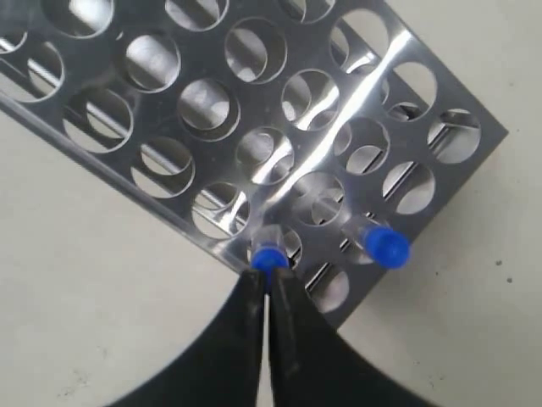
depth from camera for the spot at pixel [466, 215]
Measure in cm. around 26.8 centimetres
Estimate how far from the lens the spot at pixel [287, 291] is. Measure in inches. around 3.9 inches
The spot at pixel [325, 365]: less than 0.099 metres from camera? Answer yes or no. yes
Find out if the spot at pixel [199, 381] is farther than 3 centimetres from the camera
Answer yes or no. yes
